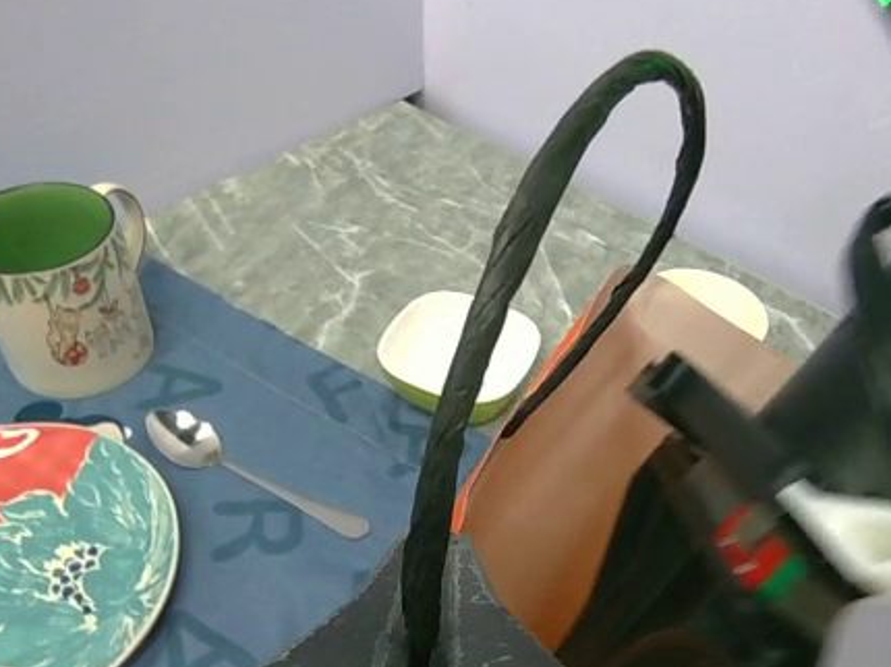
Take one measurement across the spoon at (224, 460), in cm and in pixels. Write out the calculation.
Real span ≈ 16.6 cm
Edges: (148, 418), (362, 537)
Span in pixels = √((362 - 148)² + (537 - 418)²) = 245 px
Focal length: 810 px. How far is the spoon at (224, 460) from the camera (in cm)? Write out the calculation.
Distance from the camera = focal length · real span / span in pixels = 810 · 16.6 / 245 = 54.9 cm
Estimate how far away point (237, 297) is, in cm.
65.4
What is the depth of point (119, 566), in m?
0.47
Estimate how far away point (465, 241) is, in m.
0.72
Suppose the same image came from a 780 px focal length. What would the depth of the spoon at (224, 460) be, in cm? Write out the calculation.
Distance from the camera = focal length · real span / span in pixels = 780 · 16.6 / 245 = 52.8 cm
